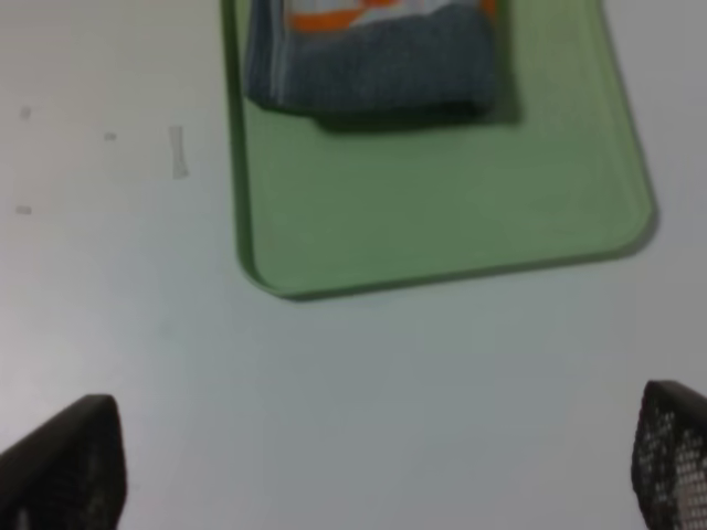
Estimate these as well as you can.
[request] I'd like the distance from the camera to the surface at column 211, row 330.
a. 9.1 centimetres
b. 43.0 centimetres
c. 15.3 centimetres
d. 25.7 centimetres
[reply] b. 43.0 centimetres
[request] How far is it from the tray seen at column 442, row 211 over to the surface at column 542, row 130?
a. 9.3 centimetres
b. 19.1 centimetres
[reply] a. 9.3 centimetres
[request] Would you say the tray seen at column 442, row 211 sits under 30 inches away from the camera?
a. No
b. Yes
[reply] b. Yes
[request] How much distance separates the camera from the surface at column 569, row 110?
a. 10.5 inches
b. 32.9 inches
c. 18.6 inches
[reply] c. 18.6 inches
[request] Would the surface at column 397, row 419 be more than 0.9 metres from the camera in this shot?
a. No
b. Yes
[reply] a. No
